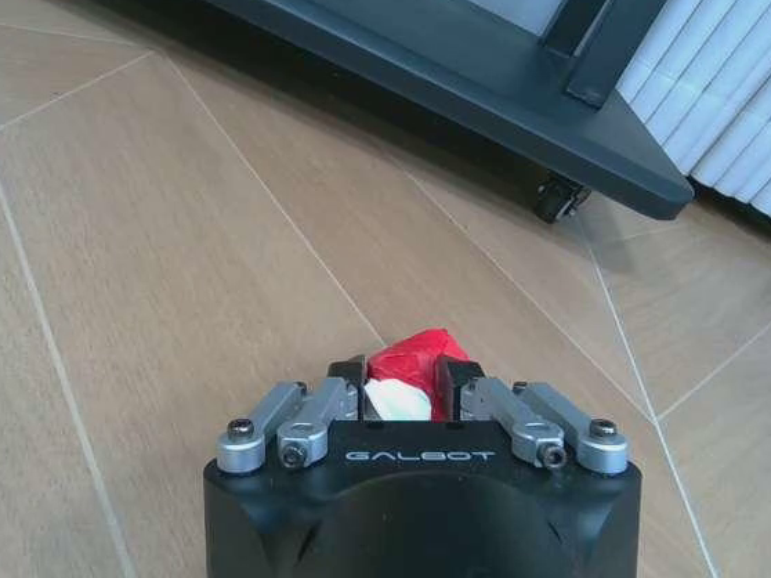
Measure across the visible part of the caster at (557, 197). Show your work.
Actual span ≈ 3.8 cm
Endpoints: (542, 184), (574, 212)
Span in pixels = √((574 − 542)² + (212 − 184)²) = 43 px
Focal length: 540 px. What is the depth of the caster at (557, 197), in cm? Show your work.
Depth = focal length × actual span / span in pixels = 540 × 3.8 / 43 = 47.7 cm
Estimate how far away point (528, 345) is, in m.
0.33
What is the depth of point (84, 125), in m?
0.32
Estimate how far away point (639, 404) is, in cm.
32.9
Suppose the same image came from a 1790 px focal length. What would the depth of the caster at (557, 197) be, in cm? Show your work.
Depth = focal length × actual span / span in pixels = 1790 × 3.8 / 43 = 158.2 cm
